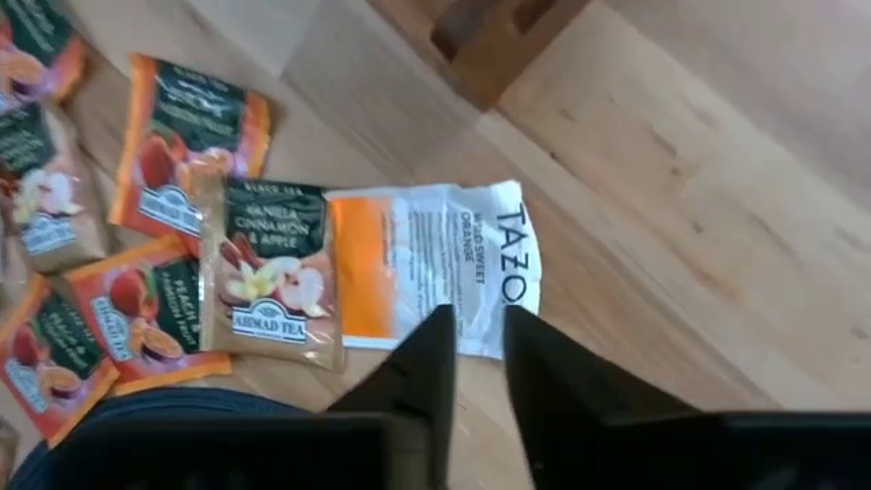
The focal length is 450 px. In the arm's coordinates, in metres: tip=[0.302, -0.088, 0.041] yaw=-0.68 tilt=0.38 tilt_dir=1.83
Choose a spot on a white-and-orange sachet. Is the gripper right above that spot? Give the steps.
White-and-orange sachet: pixel (432, 270)
Going straight down, the gripper lands at: (510, 285)
Error right in the image: about -0.028 m
Error up in the image: about 0.003 m
Image right, in the arm's axes = (cos(yaw), sin(yaw)) = (cos(-0.68), sin(-0.68)) = (0.778, -0.629)
Image up, in the arm's axes = (-sin(yaw), cos(yaw)) = (0.629, 0.778)
Move = error right * image right + error up * image up = -0.028 * (0.778, -0.629) + 0.003 * (0.629, 0.778) = (-0.020, 0.020) m
Goal = tip + move = (0.302, -0.088) + (-0.020, 0.020) = (0.282, -0.068) m
Distance to move = sqrt((-0.020)^2 + 0.020^2) = 0.028 m
Lined up (within 0.02 m)? 0.028 >= 0.02, so no
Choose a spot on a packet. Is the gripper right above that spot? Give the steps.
Packet: pixel (268, 272)
Going straight down, the gripper lands at: (510, 285)
Error right in the image: about -0.095 m
Error up in the image: about -0.001 m
Image right, in the arm's axes = (cos(yaw), sin(yaw)) = (cos(-0.68), sin(-0.68)) = (0.778, -0.629)
Image up, in the arm's axes = (-sin(yaw), cos(yaw)) = (0.629, 0.778)
Move = error right * image right + error up * image up = -0.095 * (0.778, -0.629) + (-0.001) * (0.629, 0.778) = (-0.075, 0.059) m
Goal = tip + move = (0.302, -0.088) + (-0.075, 0.059) = (0.227, -0.029) m
Distance to move = sqrt((-0.075)^2 + 0.059^2) = 0.095 m
Lined up (within 0.02 m)? 0.095 >= 0.02, so no
